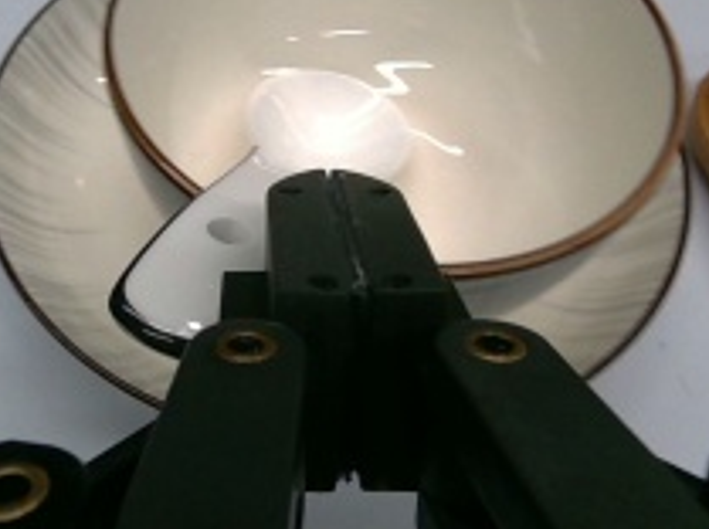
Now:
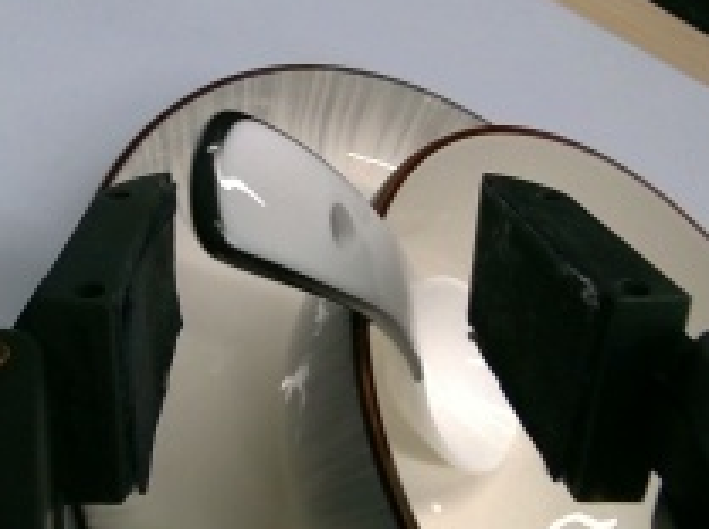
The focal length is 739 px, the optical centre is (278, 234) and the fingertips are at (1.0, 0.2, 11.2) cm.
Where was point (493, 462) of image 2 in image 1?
[399, 162]
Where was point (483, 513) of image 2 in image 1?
[438, 196]
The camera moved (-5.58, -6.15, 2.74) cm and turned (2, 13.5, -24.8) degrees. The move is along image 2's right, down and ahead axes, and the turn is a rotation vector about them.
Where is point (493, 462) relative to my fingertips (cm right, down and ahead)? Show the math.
In image 1: (399, 162)
Lens distortion: small
With the camera's turn undone = (399, 162) rotated by (-2, -13.5, 24.8) degrees = (242, 208)
Shift in y = 208 - 462 = -254 px
Pixels from centre = 208 - 234 = -26 px
Depth = (focal length * move down - pixels from centre * move ahead) / shift = (739 * (-6.15) - (-26) * 2.74) / (-254) = (-4544.85 - (-71.24)) / (-254) = -4473.61 / (-254) = 17.6 cm
Right of the camera = (x - centre x) * depth / focal length = (493 - 278) * 17.6 / 739 = 5.1 cm
Down from the camera = (y - centre y) * depth / focal length = (462 - 234) * 17.6 / 739 = 5.4 cm
From the fingertips = (right, down, depth) - fingertips = (5.1, 5.4, 17.6) - (1.0, 0.2, 11.2) = (4.1, 5.2, 6.4) cm
Between the fingers? no
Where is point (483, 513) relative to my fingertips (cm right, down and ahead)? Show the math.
In image 1: (438, 196)
Lens distortion: small
With the camera's turn undone = (438, 196) rotated by (-2, -13.5, 24.8) degrees = (262, 254)
Shift in y = 254 - 513 = -259 px
Pixels from centre = 254 - 234 = 20 px
Depth = (focal length * move down - pixels from centre * move ahead) / shift = (739 * (-6.15) - 20 * 2.74) / (-259) = (-4544.85 - 54.8) / (-259) = -4599.65 / (-259) = 17.8 cm
Right of the camera = (x - centre x) * depth / focal length = (483 - 278) * 17.8 / 739 = 4.9 cm
Down from the camera = (y - centre y) * depth / focal length = (513 - 234) * 17.8 / 739 = 6.7 cm
From the fingertips = (right, down, depth) - fingertips = (4.9, 6.7, 17.8) - (1.0, 0.2, 11.2) = (3.9, 6.5, 6.6) cm
Between the fingers? no
